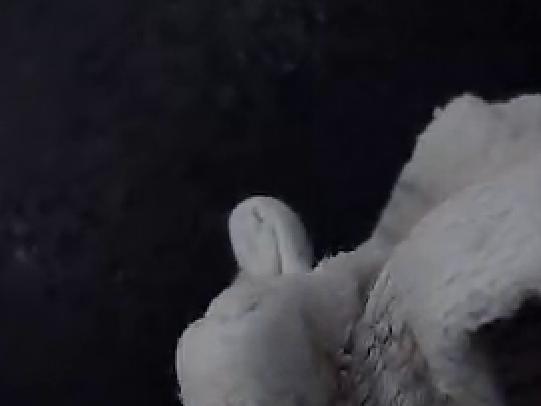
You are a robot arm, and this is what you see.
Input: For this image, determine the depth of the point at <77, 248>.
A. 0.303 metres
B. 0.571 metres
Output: A. 0.303 metres
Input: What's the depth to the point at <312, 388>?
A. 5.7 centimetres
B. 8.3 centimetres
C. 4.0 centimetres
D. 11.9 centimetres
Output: D. 11.9 centimetres
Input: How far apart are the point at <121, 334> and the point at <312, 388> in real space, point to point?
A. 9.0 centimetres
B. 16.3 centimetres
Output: B. 16.3 centimetres
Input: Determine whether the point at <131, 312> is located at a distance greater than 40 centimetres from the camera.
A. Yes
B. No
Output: B. No
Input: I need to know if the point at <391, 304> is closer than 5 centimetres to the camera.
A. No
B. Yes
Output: A. No
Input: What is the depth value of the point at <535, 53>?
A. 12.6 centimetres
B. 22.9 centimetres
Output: B. 22.9 centimetres
